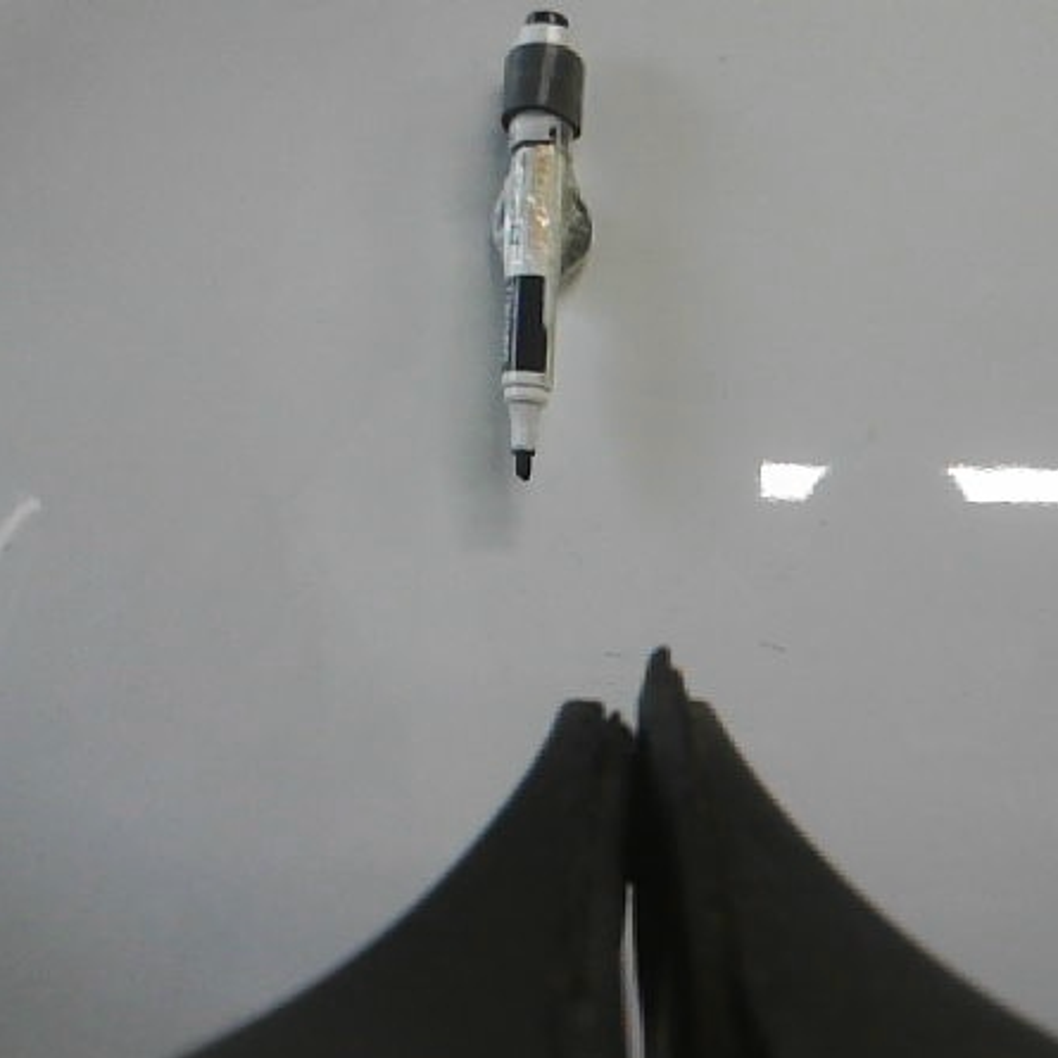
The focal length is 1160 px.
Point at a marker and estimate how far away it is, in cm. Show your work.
Location: (540, 227)
Edge pixels: (495, 244), (588, 244)
Apparent size = 588 - 495 = 93 px
Physical size ≈ 2.8 cm
Depth = focal length * physical size / apparent size = 1160 * 2.8 / 93 = 34.9 cm
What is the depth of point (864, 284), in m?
0.352
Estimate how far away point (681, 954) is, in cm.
8.6
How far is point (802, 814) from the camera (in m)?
0.349
